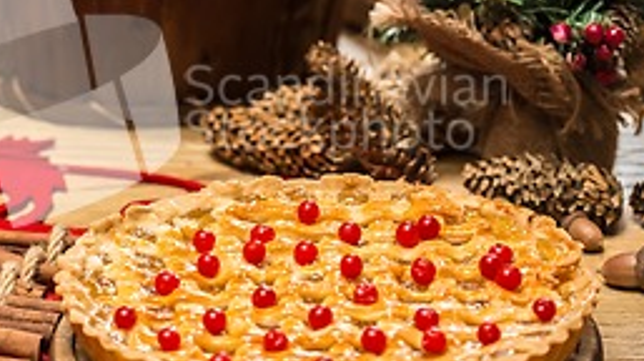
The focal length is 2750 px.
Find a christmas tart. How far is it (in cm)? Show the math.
Position in the image: (324, 307)
Edge pixels: (63, 302), (590, 307)
Apparent size = √((590 − 63)² + (307 − 302)²) = 527 px
Real size ≈ 25.7 cm
Distance from the camera = focal length × real size / apparent size = 2750 × 25.7 / 527 = 134.1 cm
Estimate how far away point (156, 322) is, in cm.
132.9
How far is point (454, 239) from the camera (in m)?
1.41
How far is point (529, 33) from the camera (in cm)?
150.9
